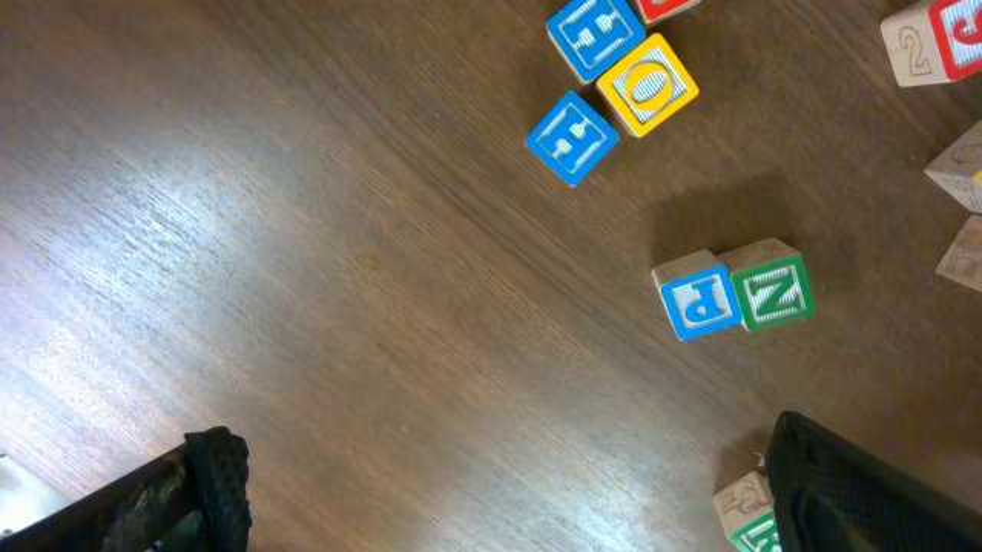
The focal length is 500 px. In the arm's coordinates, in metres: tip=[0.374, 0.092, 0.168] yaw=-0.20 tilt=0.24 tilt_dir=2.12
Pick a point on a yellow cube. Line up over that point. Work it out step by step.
Yellow cube: pixel (646, 85)
Where the gripper would land: (544, 249)
Offset right in the picture ≈ 0.041 m
Offset up in the picture ≈ 0.078 m
Picture right, in the arm's axes = (cos(yaw), sin(yaw)) = (cos(-0.20), sin(-0.20)) = (0.980, -0.199)
Picture up, in the arm's axes = (-sin(yaw), cos(yaw)) = (0.199, 0.980)
Move = offset right · picture right + offset up · picture up = 0.041 · (0.980, -0.199) + 0.078 · (0.199, 0.980) = (0.056, 0.068) m
Target = tip + move = (0.374, 0.092) + (0.056, 0.068) = (0.430, 0.160) m
Distance to move = √(0.056² + 0.068²) = 0.088 m
Lined up before moving (within 0.02 m)? 0.088 ≥ 0.02, so no
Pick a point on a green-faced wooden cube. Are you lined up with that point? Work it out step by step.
Green-faced wooden cube: pixel (769, 273)
Where the gripper would land: (544, 249)
Offset right in the picture ≈ 0.101 m
Offset up in the picture ≈ 0.000 m
Picture right, in the arm's axes = (cos(yaw), sin(yaw)) = (cos(-0.20), sin(-0.20)) = (0.980, -0.199)
Picture up, in the arm's axes = (-sin(yaw), cos(yaw)) = (0.199, 0.980)
Move = offset right · picture right + offset up · picture up = 0.101 · (0.980, -0.199) + 0.000 · (0.199, 0.980) = (0.099, -0.020) m
Target = tip + move = (0.374, 0.092) + (0.099, -0.020) = (0.473, 0.072) m
Distance to move = √(0.099² + (-0.020)²) = 0.101 m
Lined up (within 0.02 m)? 0.101 ≥ 0.02, so no
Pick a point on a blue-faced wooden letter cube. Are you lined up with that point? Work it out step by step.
Blue-faced wooden letter cube: pixel (571, 140)
Where the gripper would land: (544, 249)
Offset right in the picture ≈ 0.011 m
Offset up in the picture ≈ 0.055 m
Picture right, in the arm's axes = (cos(yaw), sin(yaw)) = (cos(-0.20), sin(-0.20)) = (0.980, -0.199)
Picture up, in the arm's axes = (-sin(yaw), cos(yaw)) = (0.199, 0.980)
Move = offset right · picture right + offset up · picture up = 0.011 · (0.980, -0.199) + 0.055 · (0.199, 0.980) = (0.022, 0.052) m
Target = tip + move = (0.374, 0.092) + (0.022, 0.052) = (0.396, 0.144) m
Distance to move = √(0.022² + 0.052²) = 0.056 m
Lined up (within 0.02 m)? 0.056 ≥ 0.02, so no
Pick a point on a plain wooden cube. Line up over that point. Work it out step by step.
Plain wooden cube: pixel (953, 169)
Where the gripper would land: (544, 249)
Offset right in the picture ≈ 0.171 m
Offset up in the picture ≈ 0.046 m
Picture right, in the arm's axes = (cos(yaw), sin(yaw)) = (cos(-0.20), sin(-0.20)) = (0.980, -0.199)
Picture up, in the arm's axes = (-sin(yaw), cos(yaw)) = (0.199, 0.980)
Move = offset right · picture right + offset up · picture up = 0.171 · (0.980, -0.199) + 0.046 · (0.199, 0.980) = (0.177, 0.011) m
Target = tip + move = (0.374, 0.092) + (0.177, 0.011) = (0.551, 0.103) m
Distance to move = √(0.177² + 0.011²) = 0.177 m
Lined up before moving (within 0.02 m)? 0.177 ≥ 0.02, so no
